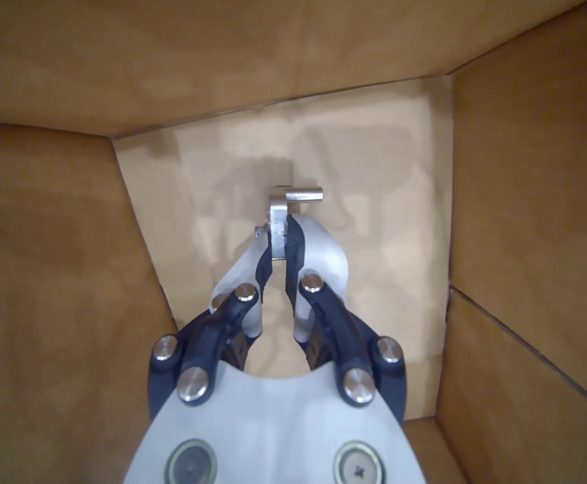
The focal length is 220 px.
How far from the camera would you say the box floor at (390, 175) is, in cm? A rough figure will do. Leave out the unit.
14

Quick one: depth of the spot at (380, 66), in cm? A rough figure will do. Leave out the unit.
10

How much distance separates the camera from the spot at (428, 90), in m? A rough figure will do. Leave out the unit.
0.12

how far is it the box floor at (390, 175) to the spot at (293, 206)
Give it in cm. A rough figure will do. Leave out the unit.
7

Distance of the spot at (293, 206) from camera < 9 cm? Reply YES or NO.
NO

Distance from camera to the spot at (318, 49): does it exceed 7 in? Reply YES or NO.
NO

